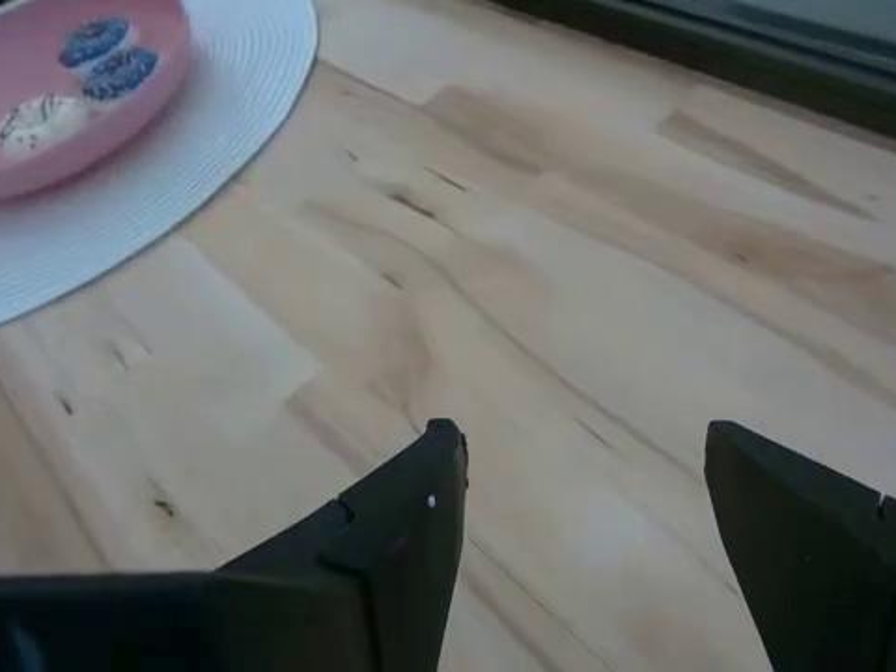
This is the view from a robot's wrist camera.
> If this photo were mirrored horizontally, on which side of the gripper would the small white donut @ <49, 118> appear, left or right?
right
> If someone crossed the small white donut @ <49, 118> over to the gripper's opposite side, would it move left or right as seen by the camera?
right
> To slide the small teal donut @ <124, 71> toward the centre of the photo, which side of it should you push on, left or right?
left
